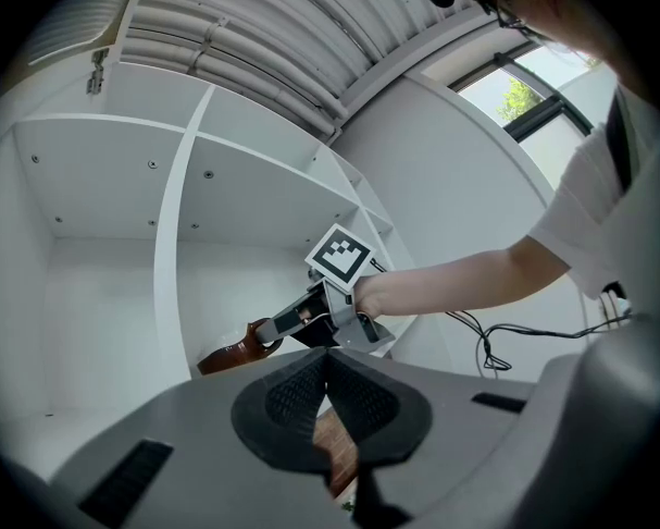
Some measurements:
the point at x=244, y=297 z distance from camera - 34.4 cm.
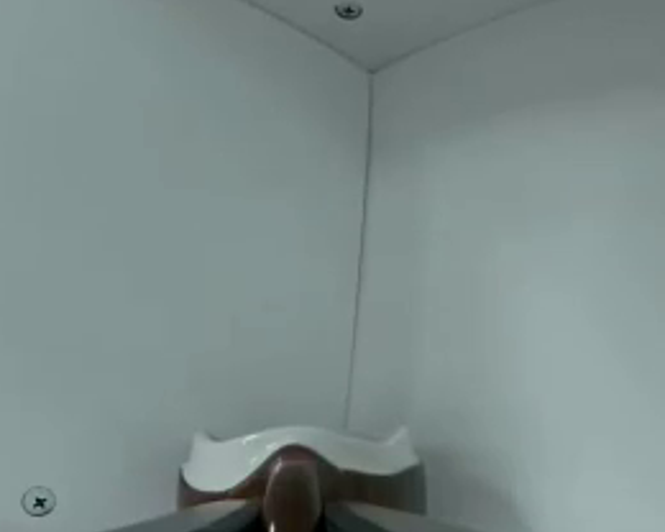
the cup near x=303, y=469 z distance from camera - 10.5 cm.
